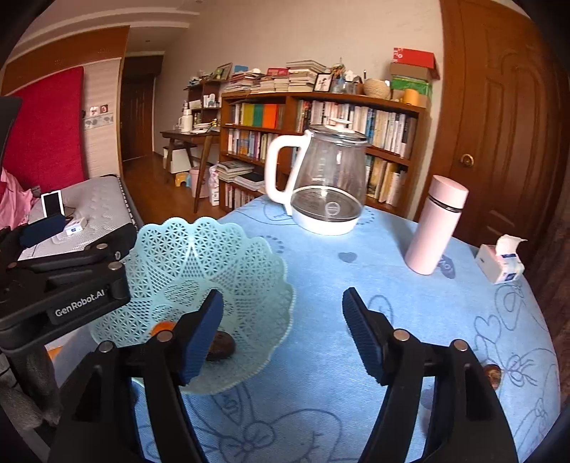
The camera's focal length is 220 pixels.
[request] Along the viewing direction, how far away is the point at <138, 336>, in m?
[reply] Around 0.171 m.
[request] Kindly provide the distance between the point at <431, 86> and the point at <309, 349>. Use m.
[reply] Around 1.257 m.
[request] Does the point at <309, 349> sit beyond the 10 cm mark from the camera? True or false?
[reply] True.
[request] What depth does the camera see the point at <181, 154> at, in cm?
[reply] Around 265.5 cm.
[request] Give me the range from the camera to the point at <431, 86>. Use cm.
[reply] Around 72.7 cm.
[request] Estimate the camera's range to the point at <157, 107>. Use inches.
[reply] Around 151.9 in.
